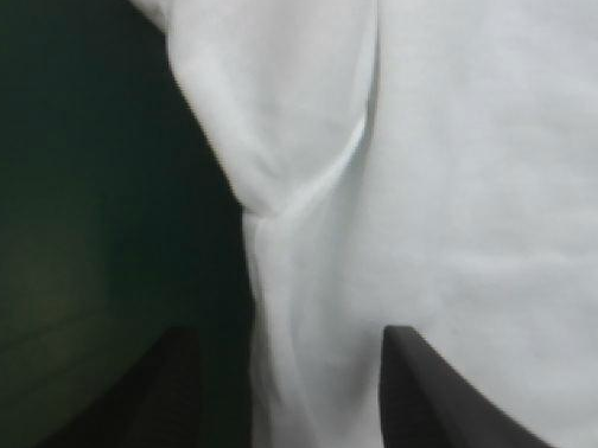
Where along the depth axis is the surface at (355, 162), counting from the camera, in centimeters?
about 13.9 cm
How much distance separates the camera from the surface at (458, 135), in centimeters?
about 13.9 cm
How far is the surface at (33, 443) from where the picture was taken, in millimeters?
about 148 mm
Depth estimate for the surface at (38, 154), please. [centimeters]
about 13.5 cm
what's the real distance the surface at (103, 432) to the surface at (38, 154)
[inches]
about 3.1 in
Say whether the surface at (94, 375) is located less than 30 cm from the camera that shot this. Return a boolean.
true
